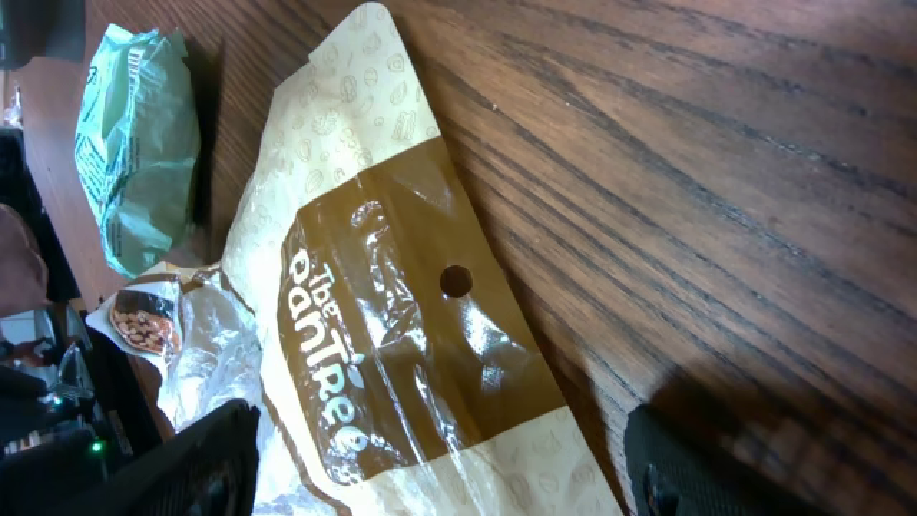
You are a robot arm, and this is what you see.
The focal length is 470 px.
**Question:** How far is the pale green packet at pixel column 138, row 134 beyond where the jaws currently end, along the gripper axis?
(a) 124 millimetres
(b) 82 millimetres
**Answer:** (a) 124 millimetres

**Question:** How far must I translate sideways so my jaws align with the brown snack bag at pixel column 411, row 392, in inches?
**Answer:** Left 0.4 inches.

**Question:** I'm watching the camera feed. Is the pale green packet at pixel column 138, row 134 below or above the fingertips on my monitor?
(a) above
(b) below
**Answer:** (a) above

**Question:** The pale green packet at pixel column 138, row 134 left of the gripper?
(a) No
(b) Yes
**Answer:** (b) Yes

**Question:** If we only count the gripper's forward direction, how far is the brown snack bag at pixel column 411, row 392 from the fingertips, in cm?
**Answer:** 1.5 centimetres.

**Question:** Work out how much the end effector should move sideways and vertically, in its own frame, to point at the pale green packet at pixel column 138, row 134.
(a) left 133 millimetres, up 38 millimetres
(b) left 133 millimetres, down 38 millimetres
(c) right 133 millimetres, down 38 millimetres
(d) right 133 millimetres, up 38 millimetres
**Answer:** (a) left 133 millimetres, up 38 millimetres

